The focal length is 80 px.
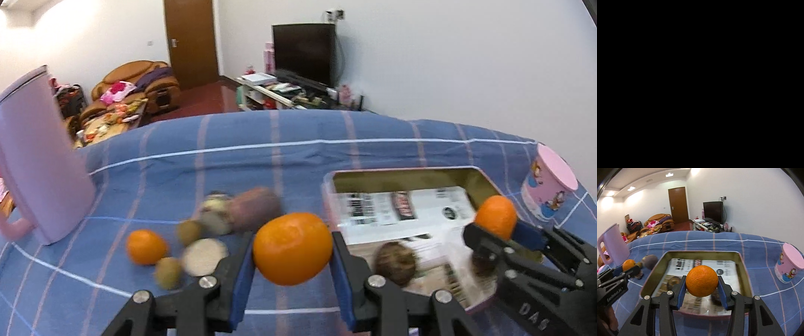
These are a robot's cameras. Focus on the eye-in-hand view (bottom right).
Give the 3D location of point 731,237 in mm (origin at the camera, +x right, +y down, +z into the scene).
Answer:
(95, -62, 234)

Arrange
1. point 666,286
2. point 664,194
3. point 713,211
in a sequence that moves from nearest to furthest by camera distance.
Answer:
point 666,286, point 713,211, point 664,194

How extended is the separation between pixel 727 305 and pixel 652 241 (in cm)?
33.9

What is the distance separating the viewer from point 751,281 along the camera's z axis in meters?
0.164

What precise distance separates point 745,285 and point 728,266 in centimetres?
8.3

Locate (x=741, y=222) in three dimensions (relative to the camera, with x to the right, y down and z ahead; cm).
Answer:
(64.2, -54.9, 107.0)

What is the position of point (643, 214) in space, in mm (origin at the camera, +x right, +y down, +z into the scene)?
(-2953, -2175, 2775)

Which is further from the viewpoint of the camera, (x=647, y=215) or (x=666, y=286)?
(x=647, y=215)

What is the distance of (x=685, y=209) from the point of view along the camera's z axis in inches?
145.14

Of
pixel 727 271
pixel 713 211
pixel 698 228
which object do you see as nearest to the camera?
pixel 727 271

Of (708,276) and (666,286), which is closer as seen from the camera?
(708,276)

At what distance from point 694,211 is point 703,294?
11.850 feet

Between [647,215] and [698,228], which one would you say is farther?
[647,215]

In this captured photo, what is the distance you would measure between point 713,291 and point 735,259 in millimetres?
133

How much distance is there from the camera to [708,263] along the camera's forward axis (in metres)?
0.217

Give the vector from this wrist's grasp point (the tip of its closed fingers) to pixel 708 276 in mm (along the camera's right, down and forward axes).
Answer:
(8, -12, -33)

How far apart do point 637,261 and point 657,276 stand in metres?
0.196

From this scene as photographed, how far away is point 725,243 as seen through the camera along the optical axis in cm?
22.9

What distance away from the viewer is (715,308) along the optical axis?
125 millimetres

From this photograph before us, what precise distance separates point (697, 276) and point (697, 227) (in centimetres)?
211.7

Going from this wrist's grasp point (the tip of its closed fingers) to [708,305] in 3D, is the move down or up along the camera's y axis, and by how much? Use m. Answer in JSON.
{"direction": "down", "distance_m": 0.056}

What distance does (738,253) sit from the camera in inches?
7.11

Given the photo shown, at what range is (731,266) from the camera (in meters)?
0.206

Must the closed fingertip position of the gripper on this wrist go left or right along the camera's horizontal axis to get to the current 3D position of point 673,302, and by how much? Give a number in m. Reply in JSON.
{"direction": "left", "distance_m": 0.027}

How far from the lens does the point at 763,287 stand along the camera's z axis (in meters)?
0.139

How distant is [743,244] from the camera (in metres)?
0.217

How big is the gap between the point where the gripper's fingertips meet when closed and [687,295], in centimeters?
6.1
